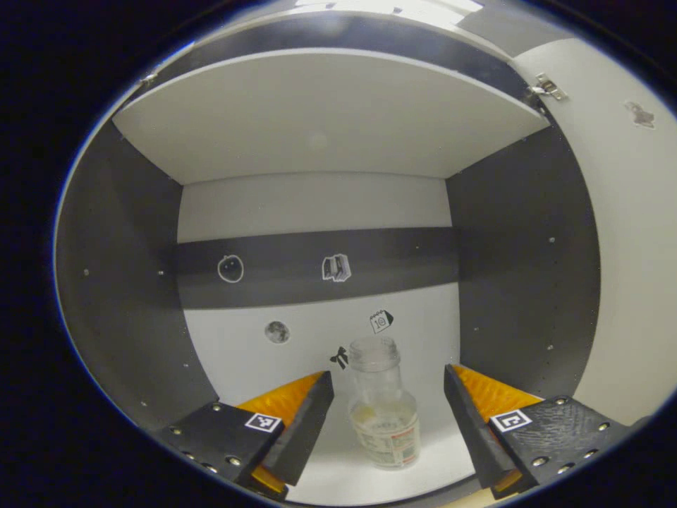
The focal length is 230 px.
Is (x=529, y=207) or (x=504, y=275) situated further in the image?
(x=504, y=275)

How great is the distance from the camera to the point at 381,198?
36.0 centimetres

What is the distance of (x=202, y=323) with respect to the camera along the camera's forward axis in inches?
12.21

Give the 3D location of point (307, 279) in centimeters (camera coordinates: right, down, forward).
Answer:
(-4.8, 4.2, 33.2)

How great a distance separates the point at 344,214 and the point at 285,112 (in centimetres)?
19.9

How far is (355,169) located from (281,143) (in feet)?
0.470

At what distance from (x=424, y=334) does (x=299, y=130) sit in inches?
15.84

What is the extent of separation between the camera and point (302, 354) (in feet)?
1.058

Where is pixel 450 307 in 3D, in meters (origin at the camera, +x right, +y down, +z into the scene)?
(0.203, 0.112, 0.364)

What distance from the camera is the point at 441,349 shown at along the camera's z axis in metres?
0.354

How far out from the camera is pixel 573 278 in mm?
147

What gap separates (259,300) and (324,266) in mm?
116

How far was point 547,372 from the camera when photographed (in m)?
0.161

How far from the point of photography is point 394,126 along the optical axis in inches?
8.96

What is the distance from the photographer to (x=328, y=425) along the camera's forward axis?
0.309 m

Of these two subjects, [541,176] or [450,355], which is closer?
[541,176]

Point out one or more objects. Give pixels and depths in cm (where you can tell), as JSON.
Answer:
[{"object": "shelf", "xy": [326, 113], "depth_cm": 20.2}, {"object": "white cabinet floor", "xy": [346, 480]}, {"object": "clear glass bottle", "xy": [383, 412]}]
